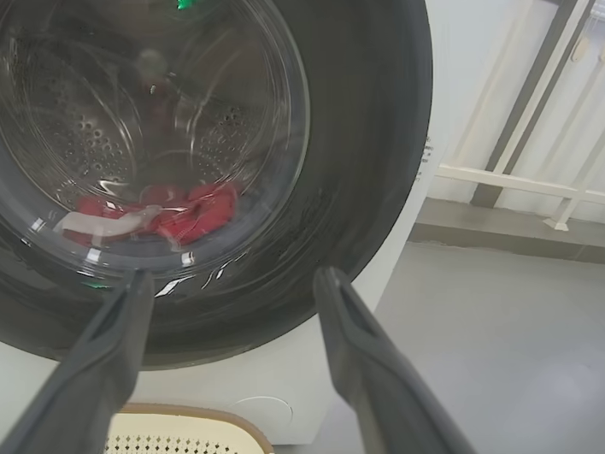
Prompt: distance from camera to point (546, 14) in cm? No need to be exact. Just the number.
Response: 129

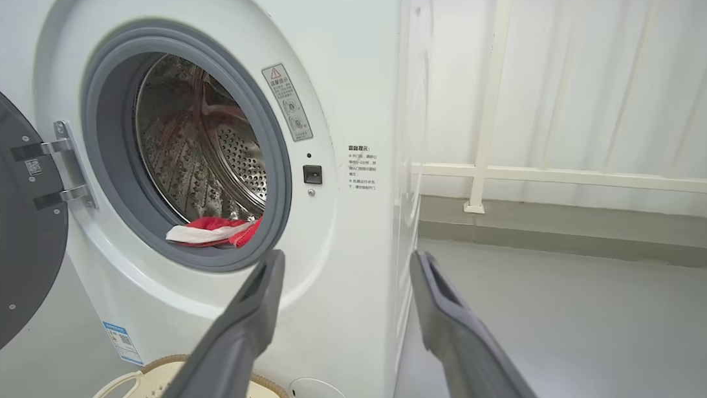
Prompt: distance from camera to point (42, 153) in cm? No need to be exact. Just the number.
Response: 42

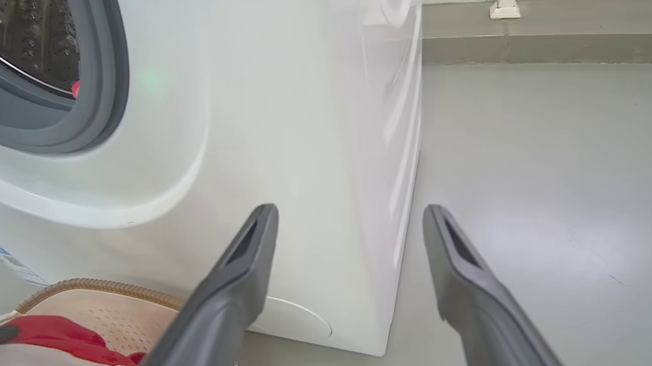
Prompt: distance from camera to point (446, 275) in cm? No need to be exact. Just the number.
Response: 8

